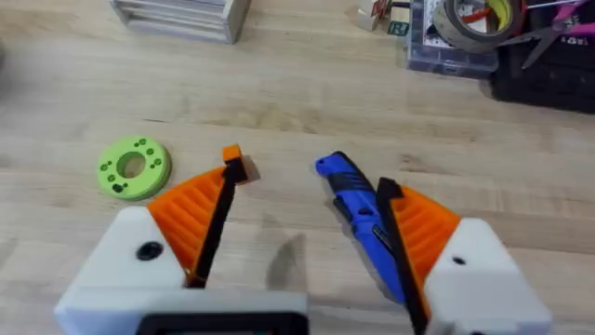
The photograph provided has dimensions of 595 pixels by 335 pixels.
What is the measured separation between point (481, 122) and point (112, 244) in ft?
1.633

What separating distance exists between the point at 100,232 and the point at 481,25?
0.611 metres

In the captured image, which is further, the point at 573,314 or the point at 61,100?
the point at 61,100

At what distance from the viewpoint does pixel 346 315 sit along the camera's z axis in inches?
15.65

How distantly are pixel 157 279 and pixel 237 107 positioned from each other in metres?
0.387

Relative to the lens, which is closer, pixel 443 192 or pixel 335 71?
pixel 443 192

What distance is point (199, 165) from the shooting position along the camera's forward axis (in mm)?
465

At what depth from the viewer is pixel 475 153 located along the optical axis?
1.567 ft

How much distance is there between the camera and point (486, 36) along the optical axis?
473mm

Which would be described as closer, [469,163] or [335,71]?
[469,163]

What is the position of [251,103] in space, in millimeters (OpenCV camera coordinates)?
(-74, -87, 502)

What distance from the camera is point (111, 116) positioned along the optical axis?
490mm

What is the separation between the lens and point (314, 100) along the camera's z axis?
506 mm

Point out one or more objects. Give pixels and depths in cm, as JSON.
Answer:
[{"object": "blue screwdriver", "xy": [358, 209], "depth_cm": 40.8}]

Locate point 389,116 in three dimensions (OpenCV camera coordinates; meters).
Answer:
(0.128, -0.067, 0.497)

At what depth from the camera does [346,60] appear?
534mm

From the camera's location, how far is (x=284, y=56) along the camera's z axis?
1.756 ft

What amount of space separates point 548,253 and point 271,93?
42.4 centimetres
